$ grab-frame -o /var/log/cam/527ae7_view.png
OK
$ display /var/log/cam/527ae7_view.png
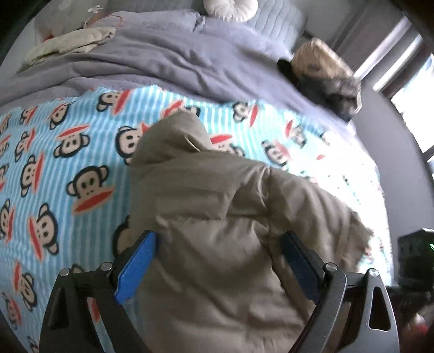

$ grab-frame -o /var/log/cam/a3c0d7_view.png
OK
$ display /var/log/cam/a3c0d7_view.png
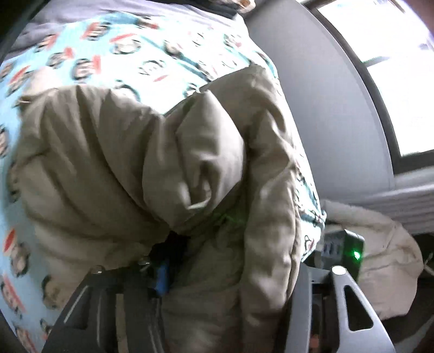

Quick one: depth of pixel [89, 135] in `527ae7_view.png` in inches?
Looks like 8.9 inches.

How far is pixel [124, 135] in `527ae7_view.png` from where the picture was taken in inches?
Around 9.9 inches.

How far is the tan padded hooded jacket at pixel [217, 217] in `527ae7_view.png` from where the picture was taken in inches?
Around 5.2 inches.

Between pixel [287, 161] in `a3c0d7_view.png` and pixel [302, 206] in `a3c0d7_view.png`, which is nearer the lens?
Going with pixel [287, 161] in `a3c0d7_view.png`.

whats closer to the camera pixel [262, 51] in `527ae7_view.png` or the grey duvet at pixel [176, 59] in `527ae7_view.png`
That would be the grey duvet at pixel [176, 59] in `527ae7_view.png`.

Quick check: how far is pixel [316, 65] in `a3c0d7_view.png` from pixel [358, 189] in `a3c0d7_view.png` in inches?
30.7 inches

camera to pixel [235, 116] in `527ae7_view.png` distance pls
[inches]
It's about 14.0 inches away.

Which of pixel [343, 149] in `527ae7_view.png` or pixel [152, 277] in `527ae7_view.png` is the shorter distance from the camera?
Looks like pixel [152, 277] in `527ae7_view.png`.

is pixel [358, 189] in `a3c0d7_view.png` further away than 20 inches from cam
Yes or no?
Yes.

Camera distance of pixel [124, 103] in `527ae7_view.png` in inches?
Roughly 10.5 inches.

